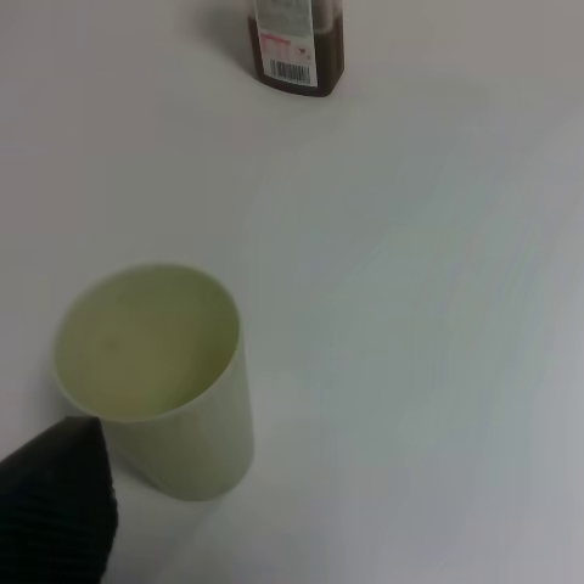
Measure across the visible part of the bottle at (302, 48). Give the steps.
Physical size ≈ 6.2 cm
Edge pixels: (253, 48), (343, 48)
Apparent size = 343 − 253 = 90 px
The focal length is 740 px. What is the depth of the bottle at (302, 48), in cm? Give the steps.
Depth = focal length × physical size / apparent size = 740 × 6.2 / 90 = 51.0 cm
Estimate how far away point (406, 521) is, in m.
0.366
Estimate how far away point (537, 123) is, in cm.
53.8
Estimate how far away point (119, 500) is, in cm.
36.7
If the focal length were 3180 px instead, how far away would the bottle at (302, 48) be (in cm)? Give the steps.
Depth = focal length × physical size / apparent size = 3180 × 6.2 / 90 = 219.1 cm
